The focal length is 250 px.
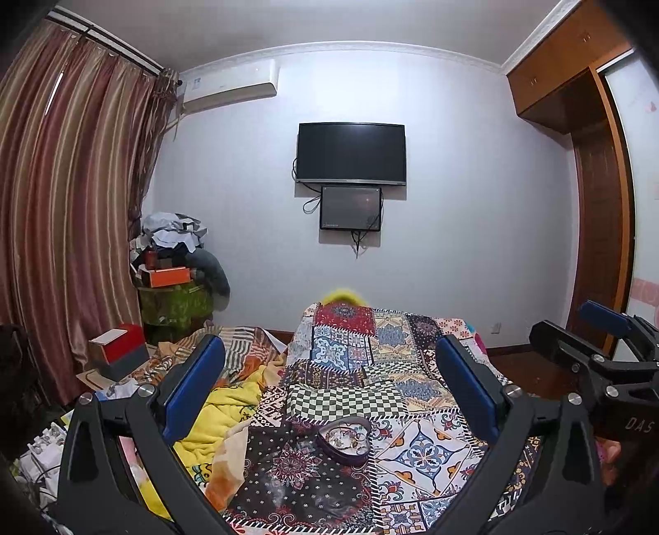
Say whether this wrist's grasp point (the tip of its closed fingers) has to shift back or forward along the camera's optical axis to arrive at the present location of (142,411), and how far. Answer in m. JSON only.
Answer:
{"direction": "back", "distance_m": 0.075}

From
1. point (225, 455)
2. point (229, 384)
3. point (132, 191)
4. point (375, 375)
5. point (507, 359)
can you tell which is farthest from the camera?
point (507, 359)

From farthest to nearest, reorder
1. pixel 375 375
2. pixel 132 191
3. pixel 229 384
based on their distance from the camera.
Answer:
pixel 132 191 → pixel 229 384 → pixel 375 375

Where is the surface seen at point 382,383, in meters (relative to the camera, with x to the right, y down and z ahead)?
(0.137, 0.317, 0.615)

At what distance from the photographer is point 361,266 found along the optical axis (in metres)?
1.725

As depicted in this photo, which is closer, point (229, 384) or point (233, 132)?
point (229, 384)

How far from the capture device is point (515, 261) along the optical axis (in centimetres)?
159.7

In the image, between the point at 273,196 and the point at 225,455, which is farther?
the point at 273,196

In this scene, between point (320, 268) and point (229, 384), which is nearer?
point (229, 384)

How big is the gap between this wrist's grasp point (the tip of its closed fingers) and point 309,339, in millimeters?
766

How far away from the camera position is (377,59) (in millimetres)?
1488

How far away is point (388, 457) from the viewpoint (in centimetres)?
34.7

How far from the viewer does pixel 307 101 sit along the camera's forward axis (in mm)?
1591

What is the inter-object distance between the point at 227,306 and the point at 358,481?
178.0 centimetres

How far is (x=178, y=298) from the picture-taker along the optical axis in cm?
139.9

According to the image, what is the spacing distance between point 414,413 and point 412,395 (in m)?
0.074

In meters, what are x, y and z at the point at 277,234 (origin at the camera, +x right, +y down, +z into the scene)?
(-0.373, -0.212, 1.742)

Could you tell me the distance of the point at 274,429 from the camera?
15.99 inches

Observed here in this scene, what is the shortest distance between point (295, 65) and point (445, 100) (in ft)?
3.953

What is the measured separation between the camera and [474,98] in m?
1.455

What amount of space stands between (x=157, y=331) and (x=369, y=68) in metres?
2.534

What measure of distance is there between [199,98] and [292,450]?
2.293 meters

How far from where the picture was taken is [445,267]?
1.667 meters

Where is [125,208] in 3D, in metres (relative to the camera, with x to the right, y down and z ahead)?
(-1.510, -0.418, 1.380)

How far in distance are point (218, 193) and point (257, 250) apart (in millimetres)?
542

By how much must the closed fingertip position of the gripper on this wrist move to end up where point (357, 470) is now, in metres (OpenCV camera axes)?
(0.046, 0.313, 0.193)

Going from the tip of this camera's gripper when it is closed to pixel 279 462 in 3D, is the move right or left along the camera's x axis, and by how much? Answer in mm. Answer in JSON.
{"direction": "left", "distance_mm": 85}
